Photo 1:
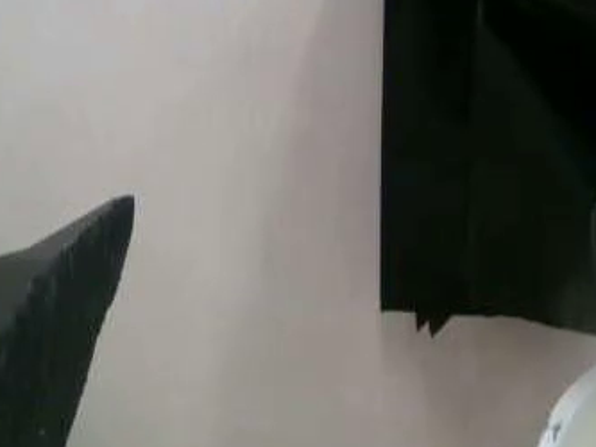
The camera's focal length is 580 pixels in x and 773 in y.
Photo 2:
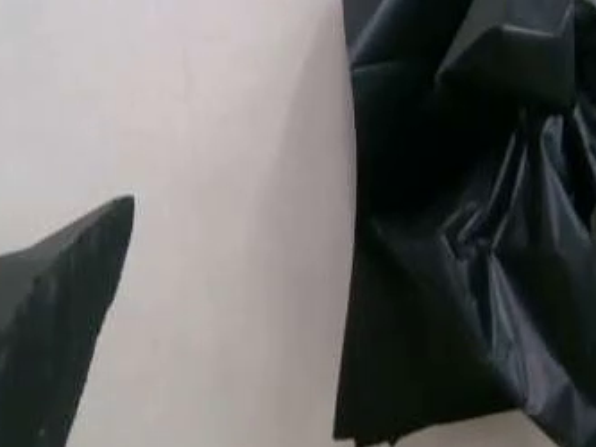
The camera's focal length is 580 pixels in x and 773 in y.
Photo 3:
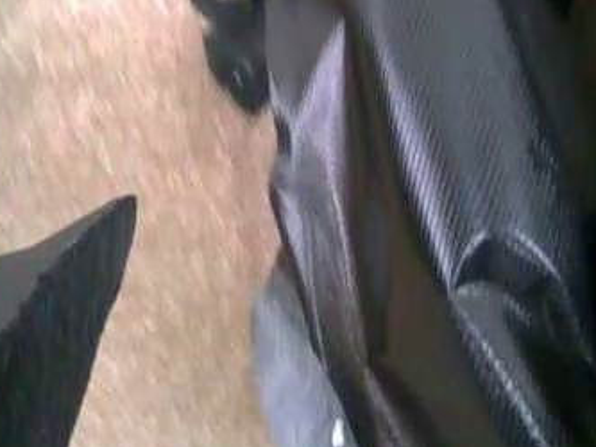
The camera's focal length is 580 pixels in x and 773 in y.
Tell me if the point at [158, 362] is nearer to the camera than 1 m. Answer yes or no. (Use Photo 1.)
yes

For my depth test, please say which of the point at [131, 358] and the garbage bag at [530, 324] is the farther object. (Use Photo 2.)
It's the point at [131, 358].

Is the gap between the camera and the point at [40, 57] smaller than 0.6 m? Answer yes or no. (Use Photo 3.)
yes

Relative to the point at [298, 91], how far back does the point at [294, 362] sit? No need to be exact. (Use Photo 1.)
The gap is 0.08 m.

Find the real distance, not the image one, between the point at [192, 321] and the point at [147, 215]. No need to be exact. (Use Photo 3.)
I get 0.06 m.

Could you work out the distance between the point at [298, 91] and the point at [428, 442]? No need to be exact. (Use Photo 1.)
My estimate is 0.31 m.

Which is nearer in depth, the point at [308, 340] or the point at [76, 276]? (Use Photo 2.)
Closer: the point at [76, 276]

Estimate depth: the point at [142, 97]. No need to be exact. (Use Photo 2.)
The point at [142, 97] sits about 0.46 m away.

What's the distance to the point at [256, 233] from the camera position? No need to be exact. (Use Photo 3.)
It's 0.39 m away.

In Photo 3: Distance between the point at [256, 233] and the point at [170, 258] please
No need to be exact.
roughly 0.06 m

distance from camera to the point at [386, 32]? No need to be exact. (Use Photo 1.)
Estimated at 0.40 m.

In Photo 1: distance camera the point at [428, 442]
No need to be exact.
About 0.59 m from the camera.

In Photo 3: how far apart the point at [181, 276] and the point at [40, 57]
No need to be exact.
Looks like 0.15 m.

